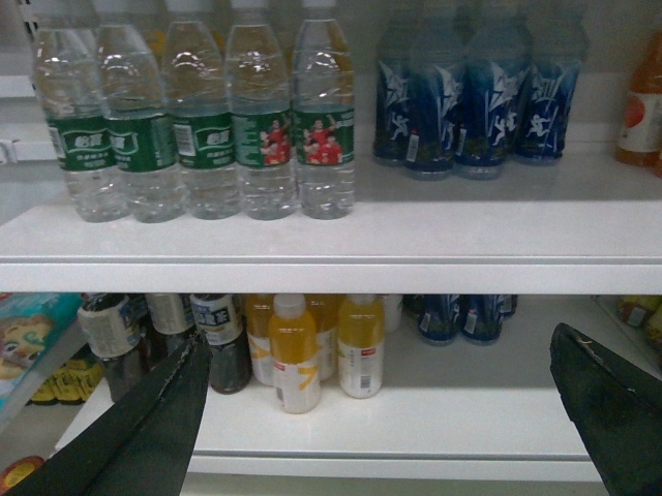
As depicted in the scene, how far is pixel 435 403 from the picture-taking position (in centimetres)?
61.0

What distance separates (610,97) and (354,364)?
0.56 metres

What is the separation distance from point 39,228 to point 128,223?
97 mm

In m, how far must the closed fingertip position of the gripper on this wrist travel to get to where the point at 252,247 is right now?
0.33

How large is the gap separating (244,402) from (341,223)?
0.33 meters

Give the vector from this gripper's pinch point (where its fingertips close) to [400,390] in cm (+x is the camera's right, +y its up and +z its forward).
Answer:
(8.5, -17.7, 53.1)

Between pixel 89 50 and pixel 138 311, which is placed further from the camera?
pixel 138 311

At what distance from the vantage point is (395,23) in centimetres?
55.1

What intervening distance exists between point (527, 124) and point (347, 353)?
16.57 inches

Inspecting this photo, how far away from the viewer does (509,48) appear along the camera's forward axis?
505 mm

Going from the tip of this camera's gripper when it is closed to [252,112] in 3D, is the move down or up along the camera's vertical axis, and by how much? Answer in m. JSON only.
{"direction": "up", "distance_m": 0.168}

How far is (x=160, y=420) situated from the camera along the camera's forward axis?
0.247ft

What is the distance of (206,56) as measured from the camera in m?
0.40

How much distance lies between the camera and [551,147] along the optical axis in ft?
1.98

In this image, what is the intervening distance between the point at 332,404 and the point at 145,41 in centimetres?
50.9

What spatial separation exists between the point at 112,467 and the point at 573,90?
26.60 inches

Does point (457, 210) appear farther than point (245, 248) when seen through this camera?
Yes

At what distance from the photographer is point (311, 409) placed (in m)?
0.60

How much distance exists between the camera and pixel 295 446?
55.2 cm

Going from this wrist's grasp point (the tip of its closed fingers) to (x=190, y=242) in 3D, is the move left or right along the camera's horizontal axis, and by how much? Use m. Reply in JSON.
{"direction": "left", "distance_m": 0.160}

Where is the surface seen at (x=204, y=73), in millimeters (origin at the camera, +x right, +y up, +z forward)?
(-131, 181, 402)

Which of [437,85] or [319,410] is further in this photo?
[319,410]

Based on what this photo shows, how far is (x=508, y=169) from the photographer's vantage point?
23.99 inches

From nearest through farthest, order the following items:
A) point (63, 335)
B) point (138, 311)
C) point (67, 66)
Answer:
point (67, 66)
point (138, 311)
point (63, 335)

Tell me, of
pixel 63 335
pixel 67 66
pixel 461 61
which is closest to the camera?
pixel 67 66

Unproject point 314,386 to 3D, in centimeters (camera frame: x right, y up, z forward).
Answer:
(-3.4, -17.9, 58.2)

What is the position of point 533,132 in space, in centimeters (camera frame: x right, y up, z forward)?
(28.2, 18.4, 60.0)
